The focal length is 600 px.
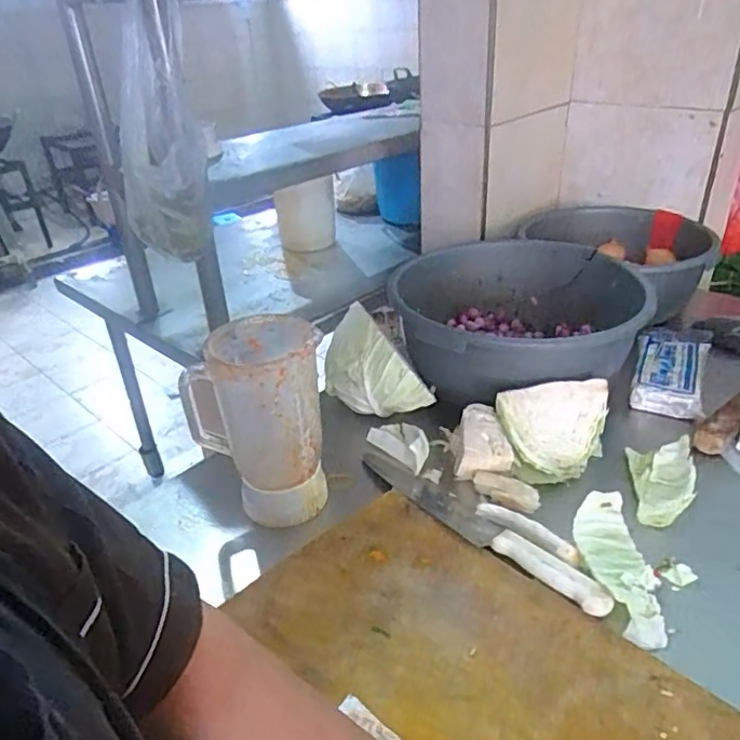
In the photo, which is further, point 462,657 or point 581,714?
point 462,657

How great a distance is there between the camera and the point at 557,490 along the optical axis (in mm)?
731

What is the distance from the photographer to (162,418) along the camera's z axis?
2345mm

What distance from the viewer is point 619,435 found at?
2.847ft

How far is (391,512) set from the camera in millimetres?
690

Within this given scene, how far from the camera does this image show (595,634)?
55.1cm

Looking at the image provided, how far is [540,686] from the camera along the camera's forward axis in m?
0.505

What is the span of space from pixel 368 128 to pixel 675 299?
2.480ft

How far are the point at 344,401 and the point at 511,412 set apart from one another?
249 mm

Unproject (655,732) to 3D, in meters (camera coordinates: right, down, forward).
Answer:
(0.221, 0.282, 0.469)

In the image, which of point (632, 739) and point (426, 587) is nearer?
point (632, 739)

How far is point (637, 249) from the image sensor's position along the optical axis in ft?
3.847

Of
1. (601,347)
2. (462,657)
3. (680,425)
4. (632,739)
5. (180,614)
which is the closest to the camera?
(180,614)

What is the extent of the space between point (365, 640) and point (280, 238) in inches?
45.53

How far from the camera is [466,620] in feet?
1.851

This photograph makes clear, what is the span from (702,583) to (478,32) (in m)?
0.829

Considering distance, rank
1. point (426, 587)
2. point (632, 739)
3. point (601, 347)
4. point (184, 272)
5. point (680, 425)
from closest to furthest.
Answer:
point (632, 739)
point (426, 587)
point (601, 347)
point (680, 425)
point (184, 272)

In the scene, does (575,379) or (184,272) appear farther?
(184,272)

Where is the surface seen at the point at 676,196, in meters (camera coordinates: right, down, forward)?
(0.590, -0.335, 1.160)

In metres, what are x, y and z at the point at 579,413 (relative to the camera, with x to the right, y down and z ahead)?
(0.262, 0.054, 0.754)

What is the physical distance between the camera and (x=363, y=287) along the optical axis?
128.3 cm

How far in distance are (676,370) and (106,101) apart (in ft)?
3.246

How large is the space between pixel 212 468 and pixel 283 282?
57.9 cm
